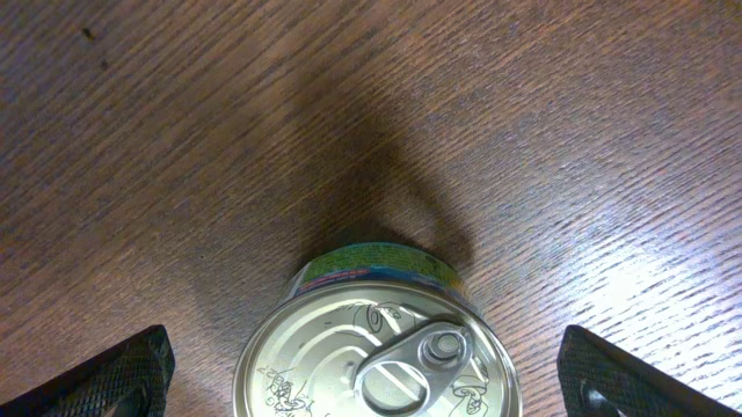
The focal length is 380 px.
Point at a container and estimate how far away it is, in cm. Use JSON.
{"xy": [372, 346], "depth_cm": 9.5}
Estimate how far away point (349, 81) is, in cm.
11.0
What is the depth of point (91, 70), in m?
0.115
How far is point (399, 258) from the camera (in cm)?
10.3
